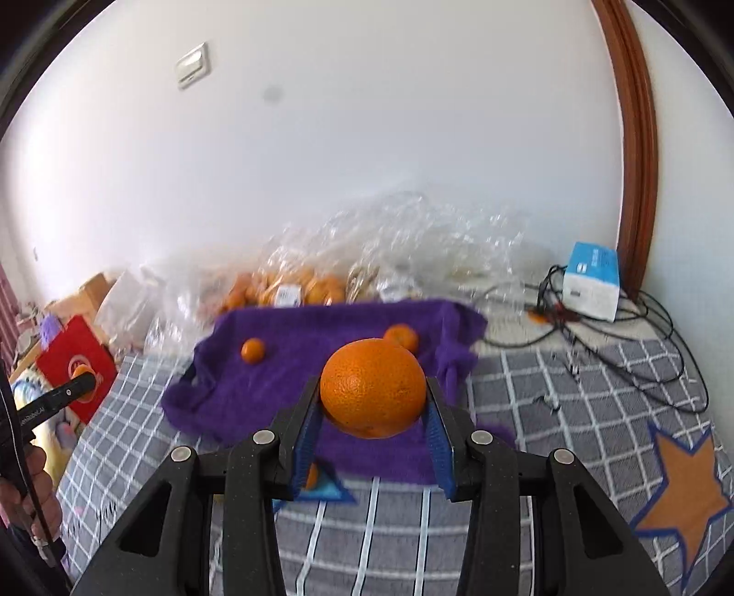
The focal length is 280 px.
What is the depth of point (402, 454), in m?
0.19
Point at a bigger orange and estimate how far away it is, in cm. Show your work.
Pixel: (373, 381)
Endpoints: (320, 392), (426, 385)
Size in pixels = sqrt((426 - 320)^2 + (392 - 385)^2) = 106 px
Physical size: about 4.0 cm
Distance = focal length * physical size / size in pixels = 280 * 4.0 / 106 = 10.6 cm
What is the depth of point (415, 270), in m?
0.40
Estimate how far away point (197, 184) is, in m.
0.47
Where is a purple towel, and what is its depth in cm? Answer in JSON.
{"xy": [233, 398], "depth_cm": 30.4}
